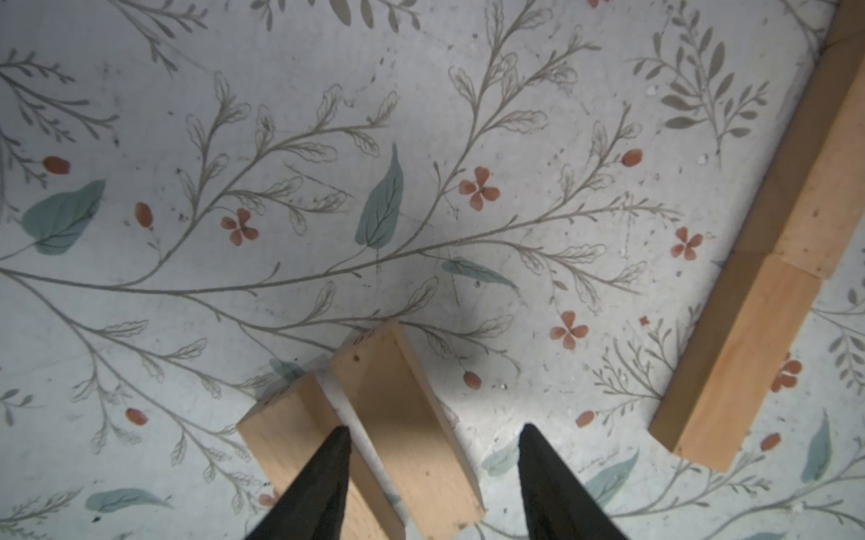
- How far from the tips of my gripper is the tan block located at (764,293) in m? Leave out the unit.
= 0.12
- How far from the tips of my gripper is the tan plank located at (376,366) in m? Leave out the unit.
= 0.03
